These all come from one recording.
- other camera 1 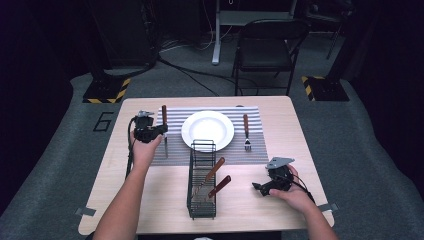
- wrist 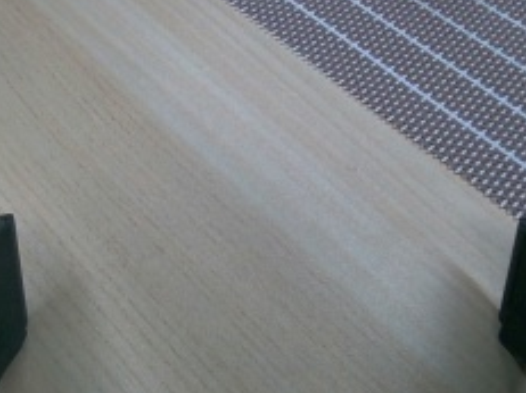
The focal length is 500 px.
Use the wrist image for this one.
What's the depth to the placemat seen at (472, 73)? Roughly 0.160 metres.
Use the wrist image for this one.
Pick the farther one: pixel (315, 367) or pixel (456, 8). Pixel (456, 8).
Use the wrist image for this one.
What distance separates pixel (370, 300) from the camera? Roughly 0.125 metres.
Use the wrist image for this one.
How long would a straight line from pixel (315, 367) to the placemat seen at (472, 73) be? Roughly 0.103 metres.
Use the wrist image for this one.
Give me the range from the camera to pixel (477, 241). Roughly 0.134 metres.
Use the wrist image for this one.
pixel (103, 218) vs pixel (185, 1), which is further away Pixel (185, 1).
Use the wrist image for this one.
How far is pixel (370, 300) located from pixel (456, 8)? Roughly 0.108 metres.
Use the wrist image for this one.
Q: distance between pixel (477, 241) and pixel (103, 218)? Roughly 0.098 metres.
